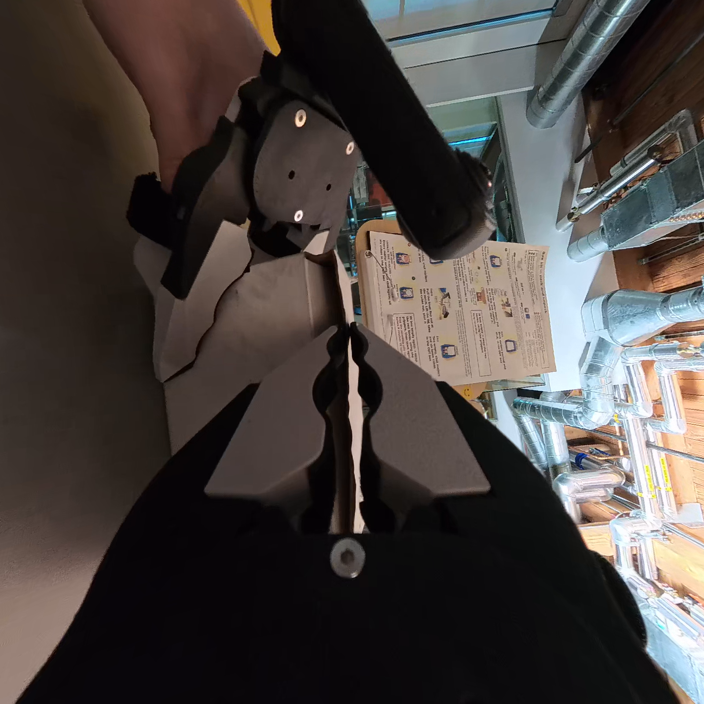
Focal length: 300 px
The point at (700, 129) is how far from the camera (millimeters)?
Approximately 1791 mm
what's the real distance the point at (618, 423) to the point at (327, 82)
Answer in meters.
Approximately 3.887 m
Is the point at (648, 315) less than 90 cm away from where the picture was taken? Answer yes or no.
No
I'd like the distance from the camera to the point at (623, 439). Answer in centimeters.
Approximately 265.0 cm
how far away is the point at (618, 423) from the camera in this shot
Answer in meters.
Approximately 2.880 m
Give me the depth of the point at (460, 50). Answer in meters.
Approximately 2.771 m
